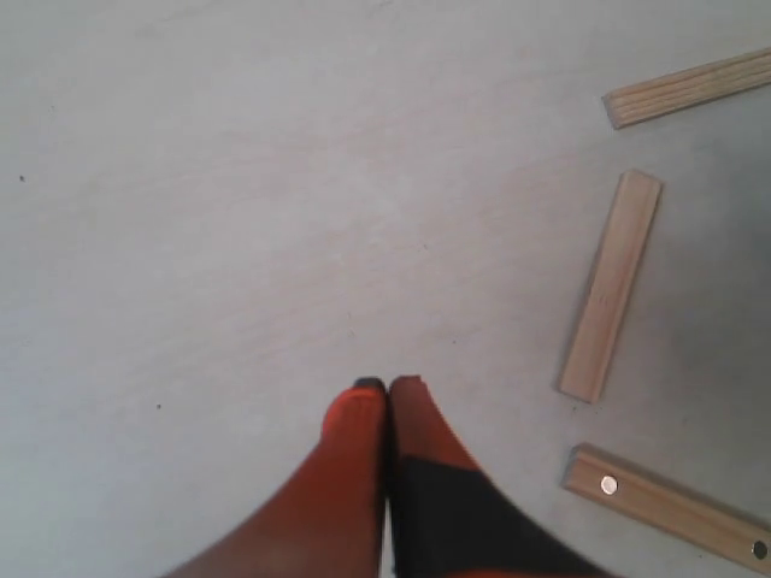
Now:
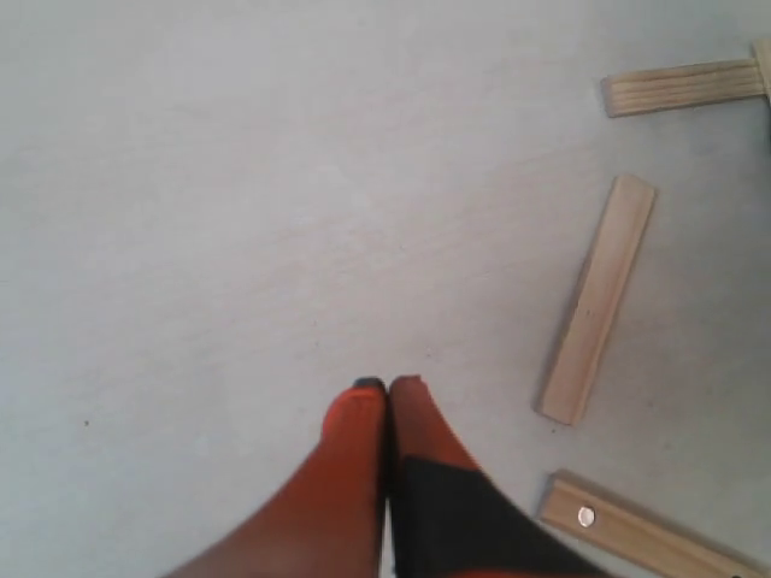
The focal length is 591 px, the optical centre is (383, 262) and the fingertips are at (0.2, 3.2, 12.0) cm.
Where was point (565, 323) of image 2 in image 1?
[581, 308]
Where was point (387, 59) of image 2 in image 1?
[405, 81]
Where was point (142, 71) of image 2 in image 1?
[196, 103]
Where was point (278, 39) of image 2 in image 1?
[310, 69]
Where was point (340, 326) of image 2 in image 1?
[371, 318]
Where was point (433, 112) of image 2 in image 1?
[448, 125]
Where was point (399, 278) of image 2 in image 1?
[423, 273]
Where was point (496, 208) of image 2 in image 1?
[512, 208]
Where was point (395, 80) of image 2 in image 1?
[413, 98]
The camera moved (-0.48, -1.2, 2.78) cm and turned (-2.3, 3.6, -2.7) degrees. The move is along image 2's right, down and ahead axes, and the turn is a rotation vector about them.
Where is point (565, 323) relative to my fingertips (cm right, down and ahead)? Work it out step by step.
Match in image 1: (581, 308)
Lens distortion: small
Corrected for the turn = (581, 308) rotated by (2.3, -3.6, 2.7) degrees = (538, 292)
Shift in y = 292 - 323 = -31 px
Pixels from centre = 292 - 262 = 30 px
Depth = (focal length × move down - pixels from centre × move ahead) / shift = (591 × (-1.2) - 30 × 2.78) / (-31) = (-709.2 - 83.4) / (-31) = -792.6 / (-31) = 25.6 cm
Right of the camera = (x - centre x) × depth / focal length = (565 - 383) × 25.6 / 591 = 7.9 cm
Down from the camera = (y - centre y) × depth / focal length = (323 - 262) × 25.6 / 591 = 2.6 cm
Offset = (right, down, depth) - fingertips = (7.9, 2.6, 25.6) - (0.2, 3.2, 12.0) = (7.7, -0.6, 13.6) cm
Would the fingertips close on that exact spot? no
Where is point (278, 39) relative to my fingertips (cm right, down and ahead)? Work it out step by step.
Match in image 1: (310, 69)
Lens distortion: small
Corrected for the turn = (310, 69) rotated by (2.3, -3.6, 2.7) degrees = (281, 36)
Shift in x = 281 - 278 = 3 px, too small to triangulate
Estimated depth ≈ 24.6 cm
Right of the camera = (x - centre x) × depth / focal length = (278 - 383) × 24.6 / 591 = -4.4 cm
Down from the camera = (y - centre y) × depth / focal length = (39 - 262) × 24.6 / 591 = -9.3 cm
Offset = (right, down, depth) - fingertips = (-4.4, -9.3, 24.6) - (0.2, 3.2, 12.0) = (-4.6, -12.5, 12.6) cm
Would the fingertips close on that exact spot? no
